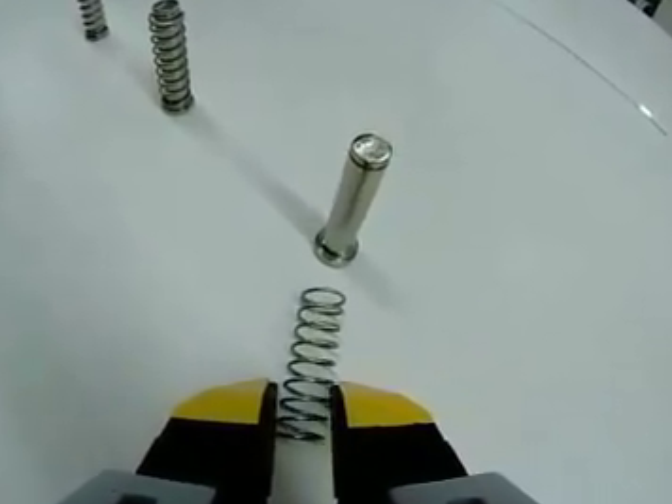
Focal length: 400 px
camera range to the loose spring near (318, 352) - 13 cm
